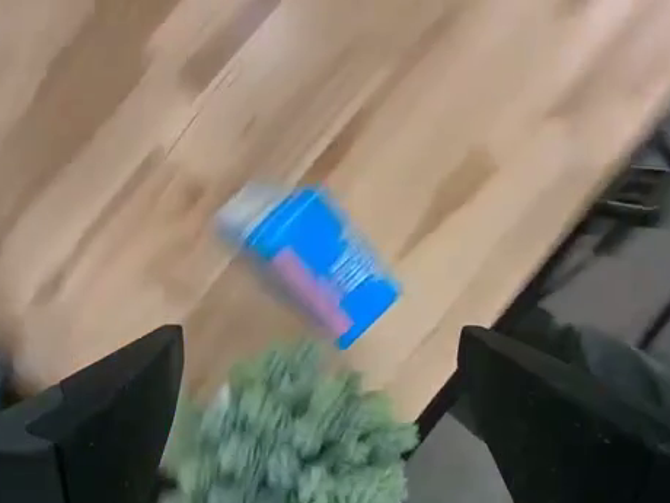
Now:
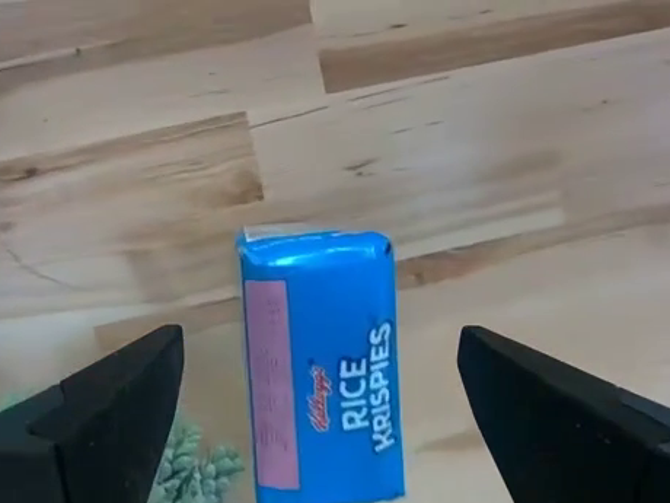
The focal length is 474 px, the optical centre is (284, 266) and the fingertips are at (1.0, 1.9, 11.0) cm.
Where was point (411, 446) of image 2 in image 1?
[390, 264]
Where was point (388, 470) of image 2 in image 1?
[385, 288]
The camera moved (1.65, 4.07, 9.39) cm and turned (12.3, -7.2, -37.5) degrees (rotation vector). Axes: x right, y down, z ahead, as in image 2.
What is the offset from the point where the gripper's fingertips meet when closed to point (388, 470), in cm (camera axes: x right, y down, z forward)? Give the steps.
In image 1: (385, 288)
Lens distortion: small
With the camera's turn undone = (385, 288) rotated by (-12.3, 7.2, 37.5) degrees = (380, 470)
Shift in x = 380 − 388 = -8 px, too small to triangulate
Estimated depth ≈ 12.8 cm
Right of the camera = (x − centre x) × depth / focal length = (388 − 284) × 12.8 / 474 = 2.8 cm
Down from the camera = (y − centre y) × depth / focal length = (470 − 266) × 12.8 / 474 = 5.5 cm
Offset = (right, down, depth) − fingertips = (2.8, 5.5, 12.8) − (1.0, 1.9, 11.0) = (1.8, 3.6, 1.8) cm
Between the fingers? no
